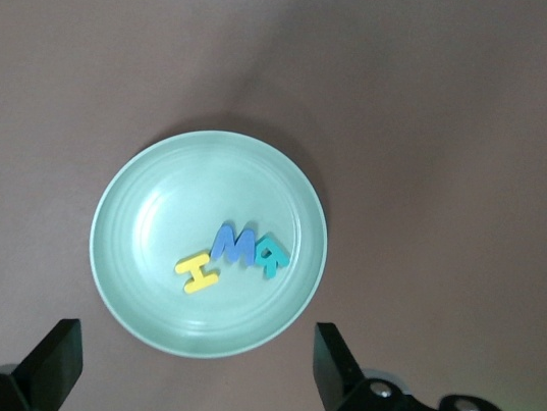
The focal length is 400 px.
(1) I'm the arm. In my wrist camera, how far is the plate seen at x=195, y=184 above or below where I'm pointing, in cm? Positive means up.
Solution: +5.4
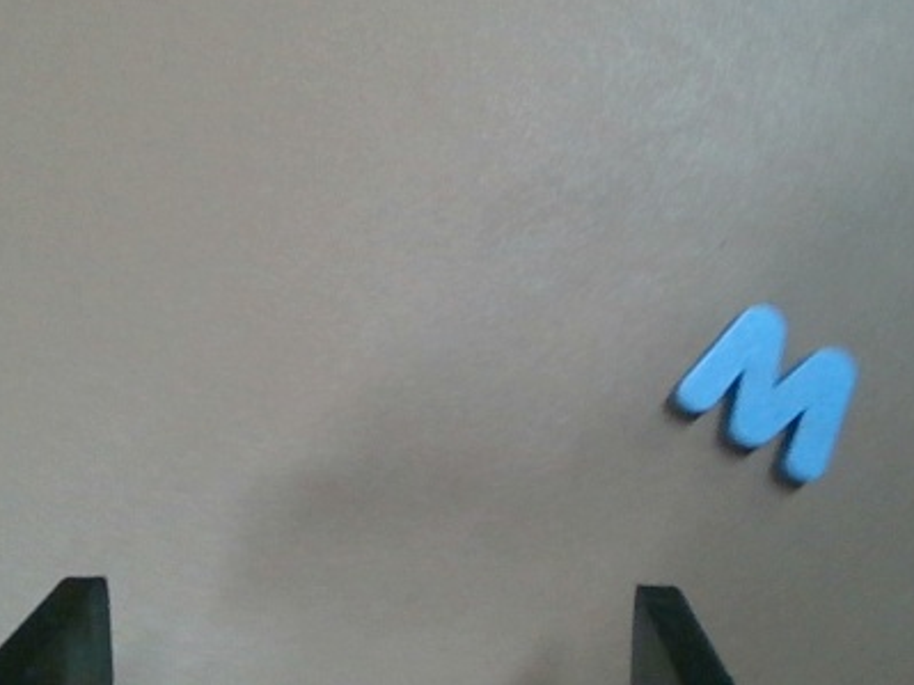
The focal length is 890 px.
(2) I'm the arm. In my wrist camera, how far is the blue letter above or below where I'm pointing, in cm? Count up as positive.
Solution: +3.2
